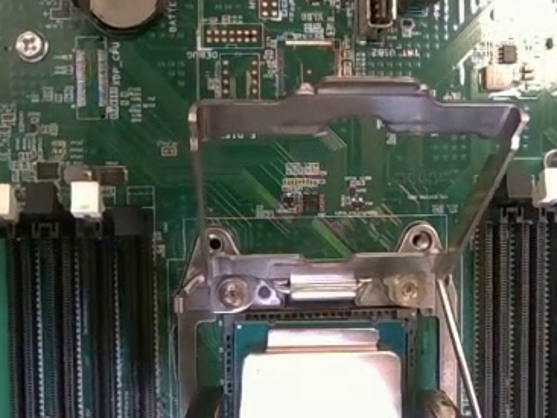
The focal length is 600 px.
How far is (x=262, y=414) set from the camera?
15.4cm

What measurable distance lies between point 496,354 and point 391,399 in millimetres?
33

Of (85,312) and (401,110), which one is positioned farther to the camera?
(85,312)

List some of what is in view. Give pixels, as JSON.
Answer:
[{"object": "socket", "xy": [227, 394]}]

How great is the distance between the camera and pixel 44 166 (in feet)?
0.515

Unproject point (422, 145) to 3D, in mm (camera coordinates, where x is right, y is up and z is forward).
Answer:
(39, 17, 164)

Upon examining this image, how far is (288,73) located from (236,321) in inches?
2.65

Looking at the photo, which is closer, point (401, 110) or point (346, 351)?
point (401, 110)

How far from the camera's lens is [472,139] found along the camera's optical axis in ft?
0.538

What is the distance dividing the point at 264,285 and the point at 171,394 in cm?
3.9

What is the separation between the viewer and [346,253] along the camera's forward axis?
163mm

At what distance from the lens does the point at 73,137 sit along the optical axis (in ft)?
0.517

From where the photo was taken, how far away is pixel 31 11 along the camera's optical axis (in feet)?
0.512

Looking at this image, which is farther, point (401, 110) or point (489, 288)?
point (489, 288)

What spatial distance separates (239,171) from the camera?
161 mm

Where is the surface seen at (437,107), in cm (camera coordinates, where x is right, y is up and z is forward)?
(2.8, 1.8, 10.5)

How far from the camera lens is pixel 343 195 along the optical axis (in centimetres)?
16.2

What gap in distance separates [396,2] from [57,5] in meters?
0.090
